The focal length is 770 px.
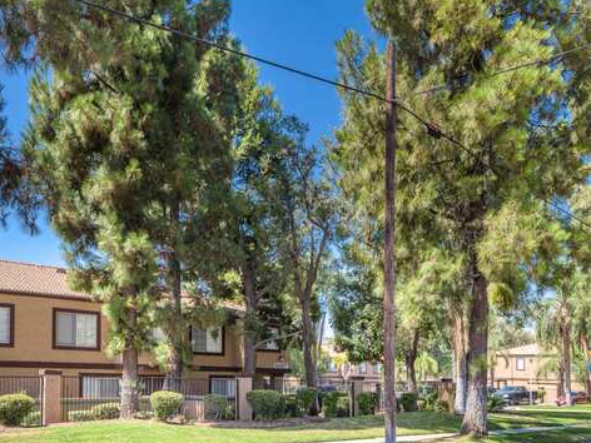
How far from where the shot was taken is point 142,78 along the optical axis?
80.1 ft

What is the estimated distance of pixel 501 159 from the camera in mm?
18549

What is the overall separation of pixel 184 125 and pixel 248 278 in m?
9.64

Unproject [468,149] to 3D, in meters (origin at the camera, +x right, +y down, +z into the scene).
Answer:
(4.11, -1.71, 18.33)

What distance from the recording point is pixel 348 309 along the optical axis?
4167 centimetres

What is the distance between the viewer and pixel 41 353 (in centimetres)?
3229

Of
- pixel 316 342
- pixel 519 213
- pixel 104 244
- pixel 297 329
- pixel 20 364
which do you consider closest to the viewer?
pixel 519 213

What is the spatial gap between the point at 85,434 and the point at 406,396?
1607cm

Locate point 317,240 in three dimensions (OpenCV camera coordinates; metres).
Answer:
(1.01, 0.90, 35.73)

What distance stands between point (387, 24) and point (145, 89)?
328 inches

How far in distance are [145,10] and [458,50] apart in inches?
435

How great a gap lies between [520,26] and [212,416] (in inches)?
609

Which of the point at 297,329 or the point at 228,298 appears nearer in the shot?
the point at 228,298

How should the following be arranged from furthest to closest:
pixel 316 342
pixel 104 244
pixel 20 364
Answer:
1. pixel 316 342
2. pixel 20 364
3. pixel 104 244

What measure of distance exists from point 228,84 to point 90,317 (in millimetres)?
12495

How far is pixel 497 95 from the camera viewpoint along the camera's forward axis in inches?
690

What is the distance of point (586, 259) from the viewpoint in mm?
19435

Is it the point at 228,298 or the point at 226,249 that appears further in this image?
the point at 228,298

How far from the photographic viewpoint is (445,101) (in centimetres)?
1875

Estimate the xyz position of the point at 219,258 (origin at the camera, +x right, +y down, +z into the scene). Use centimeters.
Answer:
(-271, 132, 2766)

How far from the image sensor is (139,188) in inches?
960

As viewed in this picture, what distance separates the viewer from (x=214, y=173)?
92.9ft

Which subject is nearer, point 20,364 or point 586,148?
point 586,148
